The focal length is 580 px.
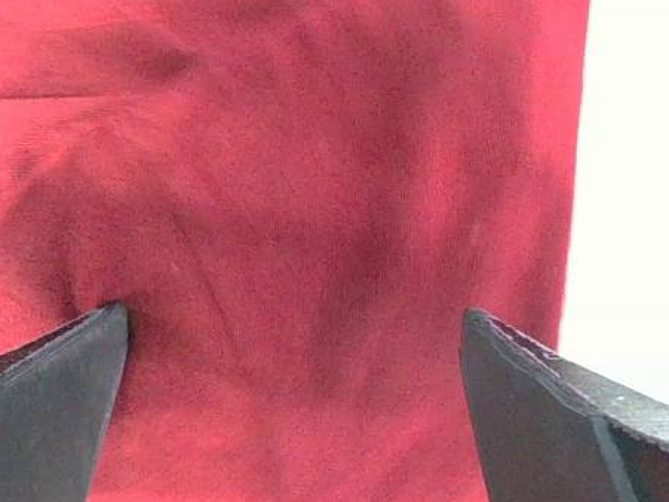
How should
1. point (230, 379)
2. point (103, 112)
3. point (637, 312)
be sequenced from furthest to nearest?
point (637, 312), point (230, 379), point (103, 112)

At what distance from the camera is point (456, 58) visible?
14.4 centimetres

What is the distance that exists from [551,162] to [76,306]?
0.431ft

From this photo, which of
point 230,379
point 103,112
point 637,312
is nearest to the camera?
point 103,112

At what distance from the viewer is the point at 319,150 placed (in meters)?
0.14

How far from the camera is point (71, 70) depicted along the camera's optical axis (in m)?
0.13

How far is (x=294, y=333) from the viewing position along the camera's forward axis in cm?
15.9

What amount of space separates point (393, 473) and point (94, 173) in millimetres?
123

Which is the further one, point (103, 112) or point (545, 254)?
point (545, 254)

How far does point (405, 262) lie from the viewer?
15.9cm

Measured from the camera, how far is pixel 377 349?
16.7 centimetres

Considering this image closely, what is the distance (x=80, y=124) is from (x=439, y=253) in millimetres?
97

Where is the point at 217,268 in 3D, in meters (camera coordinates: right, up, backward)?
(-0.030, -0.004, -0.148)

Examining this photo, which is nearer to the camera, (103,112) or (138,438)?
(103,112)

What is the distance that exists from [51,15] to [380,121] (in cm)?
7.8

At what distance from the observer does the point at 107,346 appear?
134 millimetres

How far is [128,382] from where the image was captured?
15.4 cm

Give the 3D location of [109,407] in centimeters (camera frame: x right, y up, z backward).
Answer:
(-5.4, -3.7, -13.6)

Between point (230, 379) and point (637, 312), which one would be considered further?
point (637, 312)

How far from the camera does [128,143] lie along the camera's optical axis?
13.4 cm

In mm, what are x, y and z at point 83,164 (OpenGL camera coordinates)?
(-59, 20, -134)

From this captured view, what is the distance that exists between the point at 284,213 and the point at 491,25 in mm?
69

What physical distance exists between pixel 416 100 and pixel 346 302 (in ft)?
0.18
